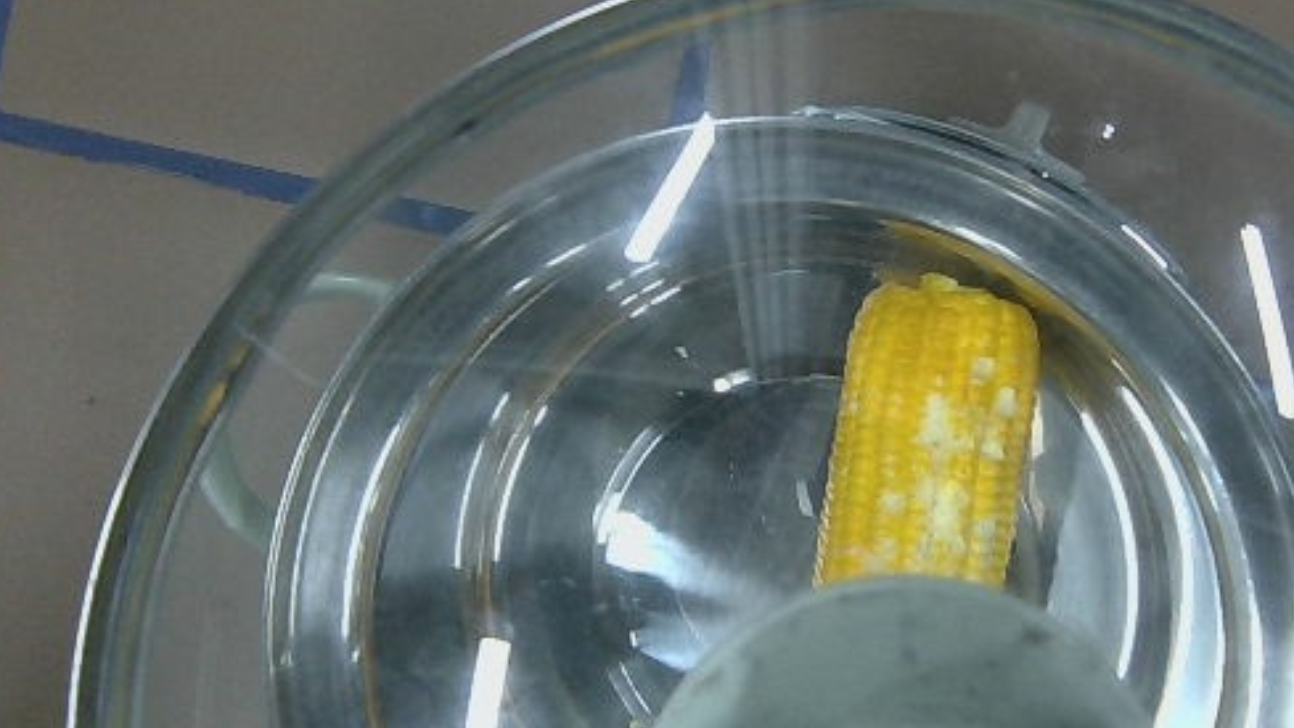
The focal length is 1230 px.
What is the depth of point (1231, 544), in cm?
26.6
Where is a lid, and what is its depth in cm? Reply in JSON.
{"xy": [564, 536], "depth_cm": 29.0}
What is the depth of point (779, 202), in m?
0.252
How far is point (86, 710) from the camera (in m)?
0.183
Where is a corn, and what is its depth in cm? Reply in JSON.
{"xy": [943, 361], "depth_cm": 30.6}
